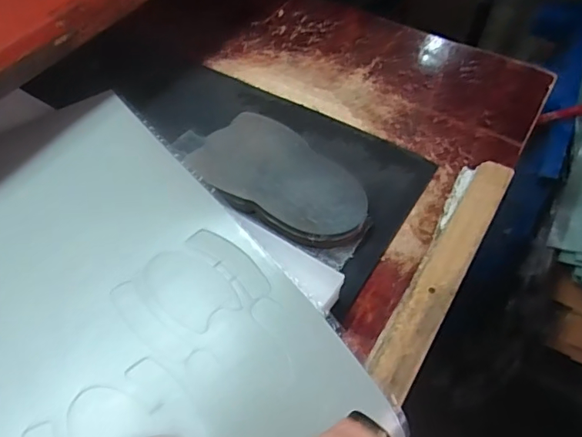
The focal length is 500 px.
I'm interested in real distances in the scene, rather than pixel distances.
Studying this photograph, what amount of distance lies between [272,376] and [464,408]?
120.0 centimetres

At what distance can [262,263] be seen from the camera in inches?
16.68

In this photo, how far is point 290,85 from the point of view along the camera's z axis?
651mm

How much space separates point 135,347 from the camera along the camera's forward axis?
0.371 meters

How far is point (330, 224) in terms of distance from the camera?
0.481 meters

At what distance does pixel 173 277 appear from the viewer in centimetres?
41.1

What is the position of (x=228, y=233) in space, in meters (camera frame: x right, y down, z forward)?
(-0.056, 0.014, 0.437)

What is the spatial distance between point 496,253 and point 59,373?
1.108m

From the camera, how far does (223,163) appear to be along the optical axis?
51.1 cm

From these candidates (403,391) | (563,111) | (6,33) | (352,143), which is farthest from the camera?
(563,111)

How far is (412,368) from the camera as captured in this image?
40.6cm

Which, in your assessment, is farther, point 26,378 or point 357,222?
point 357,222

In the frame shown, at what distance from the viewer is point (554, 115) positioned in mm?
1148

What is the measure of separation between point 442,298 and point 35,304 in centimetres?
33.8

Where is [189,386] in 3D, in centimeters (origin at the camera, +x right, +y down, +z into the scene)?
(-7.3, 12.1, 35.5)

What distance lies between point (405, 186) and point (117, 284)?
31.2 cm

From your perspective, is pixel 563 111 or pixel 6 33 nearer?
pixel 6 33

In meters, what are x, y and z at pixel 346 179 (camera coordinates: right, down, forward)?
(0.056, -0.039, 0.508)

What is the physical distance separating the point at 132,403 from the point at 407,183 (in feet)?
1.153

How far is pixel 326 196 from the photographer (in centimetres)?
49.8

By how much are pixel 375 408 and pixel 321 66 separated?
1.526ft

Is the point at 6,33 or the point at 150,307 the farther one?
the point at 6,33

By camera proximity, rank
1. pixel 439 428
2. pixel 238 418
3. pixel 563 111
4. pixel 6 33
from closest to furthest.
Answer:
pixel 238 418, pixel 6 33, pixel 563 111, pixel 439 428
